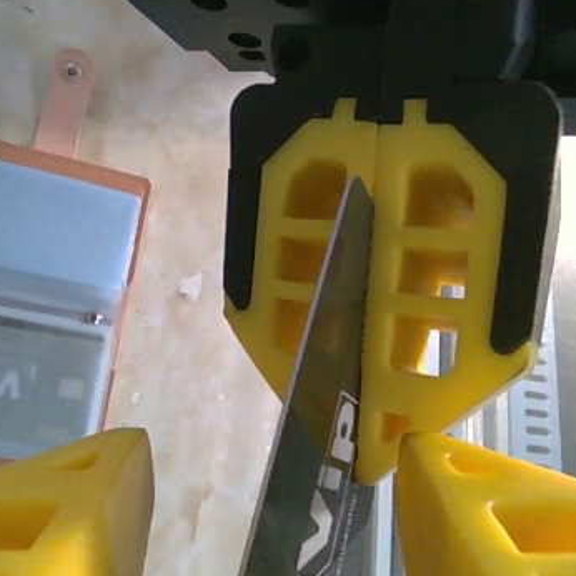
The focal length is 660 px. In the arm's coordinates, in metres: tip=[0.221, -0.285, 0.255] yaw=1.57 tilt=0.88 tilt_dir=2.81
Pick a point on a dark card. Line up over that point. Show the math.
Dark card: pixel (325, 370)
Where the gripper would land: (275, 464)
Offset right in the image: about 0.005 m
Offset up in the image: about 0.013 m
Image right, in the arm's axes = (cos(yaw), sin(yaw)) = (cos(1.57), sin(1.57)) = (0.001, 1.000)
Image up, in the arm's axes = (-sin(yaw), cos(yaw)) = (-1.000, 0.001)
Move = offset right * image right + offset up * image up = 0.005 * (0.001, 1.000) + 0.013 * (-1.000, 0.001) = (-0.013, 0.005) m
Goal = tip + move = (0.221, -0.285) + (-0.013, 0.005) = (0.208, -0.280) m
Length of the move = sqrt((-0.013)^2 + 0.005^2) = 0.014 m
Lined up to begin with (within 0.02 m)? 0.014 < 0.02, so yes
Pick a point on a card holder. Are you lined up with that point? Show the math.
Card holder: pixel (35, 223)
Where the gripper would land: (275, 464)
Offset right in the image: about -0.035 m
Offset up in the image: about 0.112 m
Image right, in the arm's axes = (cos(yaw), sin(yaw)) = (cos(1.57), sin(1.57)) = (0.001, 1.000)
Image up, in the arm's axes = (-sin(yaw), cos(yaw)) = (-1.000, 0.001)
Move = offset right * image right + offset up * image up = -0.035 * (0.001, 1.000) + 0.112 * (-1.000, 0.001) = (-0.112, -0.035) m
Goal = tip + move = (0.221, -0.285) + (-0.112, -0.035) = (0.109, -0.320) m
Length of the move = sqrt((-0.112)^2 + (-0.035)^2) = 0.117 m
Lined up (within 0.02 m)? 0.117 >= 0.02, so no
